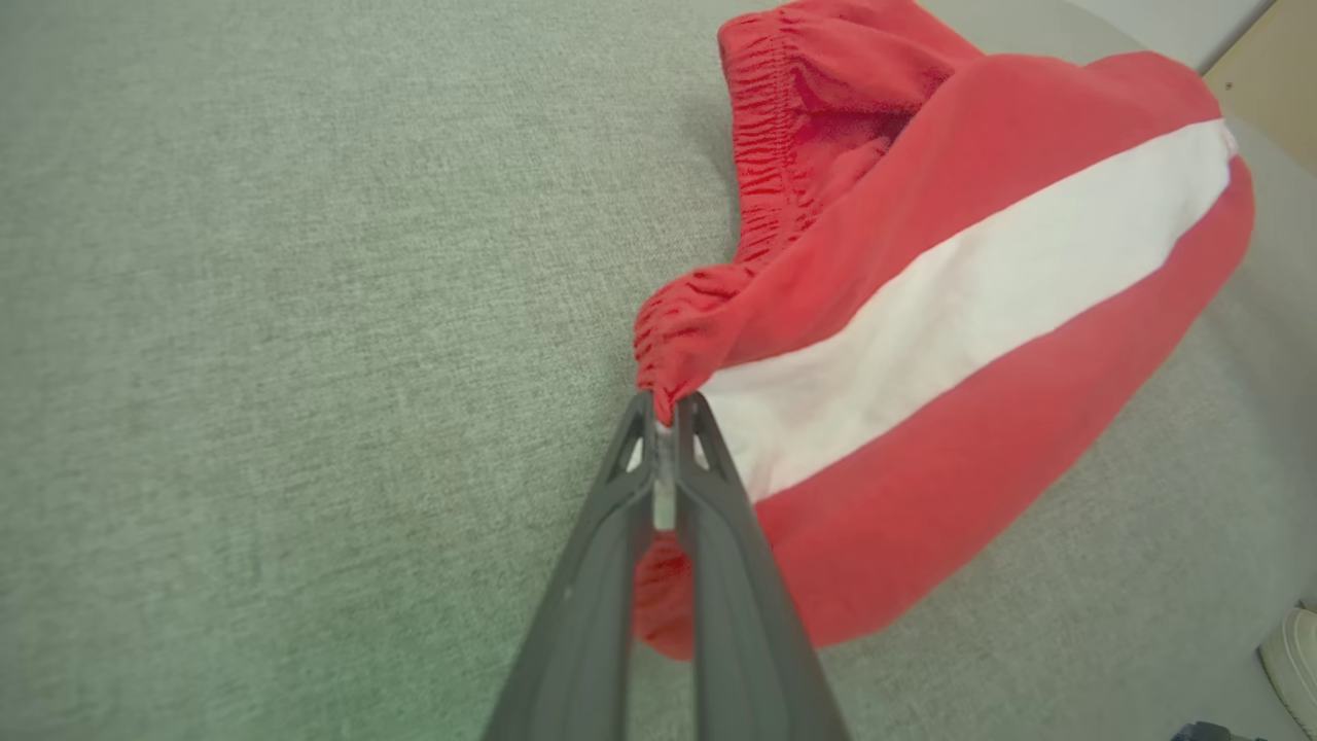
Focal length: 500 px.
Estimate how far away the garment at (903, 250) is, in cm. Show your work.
Real span ≈ 16.2 cm
Edges: (722, 57), (1087, 445)
Span in the image = √((1087 − 722)² + (445 − 57)²) = 533 px
Distance = focal length × real span / span in the image = 500 × 16.2 / 533 = 15.2 cm
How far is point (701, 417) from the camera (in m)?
0.097
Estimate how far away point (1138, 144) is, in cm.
16.2
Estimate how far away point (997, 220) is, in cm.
14.7
